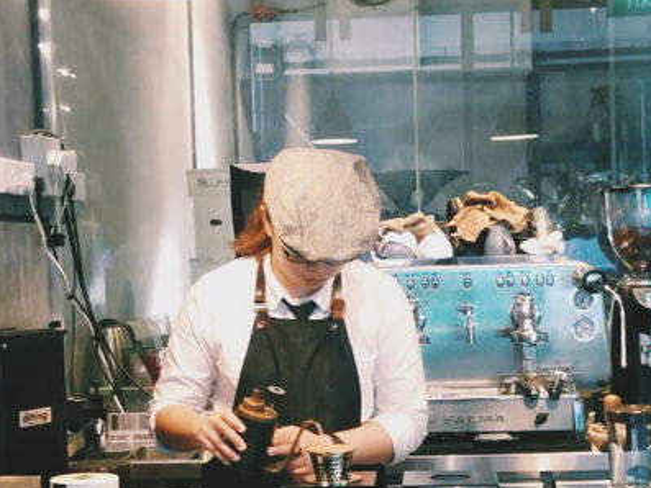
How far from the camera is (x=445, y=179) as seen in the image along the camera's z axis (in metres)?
5.38

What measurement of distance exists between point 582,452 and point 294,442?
1534 millimetres

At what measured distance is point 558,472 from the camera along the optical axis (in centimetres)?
369

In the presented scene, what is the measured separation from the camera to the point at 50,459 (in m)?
2.95

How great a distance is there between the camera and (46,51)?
4447 millimetres

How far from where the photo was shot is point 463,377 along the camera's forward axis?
157 inches

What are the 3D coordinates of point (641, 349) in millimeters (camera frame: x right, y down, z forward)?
(919, 309, 3925)

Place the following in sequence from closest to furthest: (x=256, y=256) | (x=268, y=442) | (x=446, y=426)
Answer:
(x=268, y=442) < (x=256, y=256) < (x=446, y=426)

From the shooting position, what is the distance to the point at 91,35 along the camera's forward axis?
16.0ft

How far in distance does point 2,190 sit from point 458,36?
225cm

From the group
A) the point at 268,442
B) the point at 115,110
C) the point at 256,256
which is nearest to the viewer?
the point at 268,442

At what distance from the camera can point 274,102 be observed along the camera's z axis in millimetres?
5487

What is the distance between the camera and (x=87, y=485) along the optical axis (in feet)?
6.86

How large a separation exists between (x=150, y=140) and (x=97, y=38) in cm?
54

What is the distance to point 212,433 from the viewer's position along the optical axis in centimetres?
256

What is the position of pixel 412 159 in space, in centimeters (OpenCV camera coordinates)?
(35, -34, 541)

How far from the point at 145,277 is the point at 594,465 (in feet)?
7.09

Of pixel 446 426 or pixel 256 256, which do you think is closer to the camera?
pixel 256 256

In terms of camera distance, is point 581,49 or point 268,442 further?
point 581,49

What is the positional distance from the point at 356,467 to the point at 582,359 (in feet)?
4.38

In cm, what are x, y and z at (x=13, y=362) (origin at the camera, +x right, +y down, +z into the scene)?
(-66, 25, 282)

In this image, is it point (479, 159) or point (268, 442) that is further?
point (479, 159)

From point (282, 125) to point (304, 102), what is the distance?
13 cm
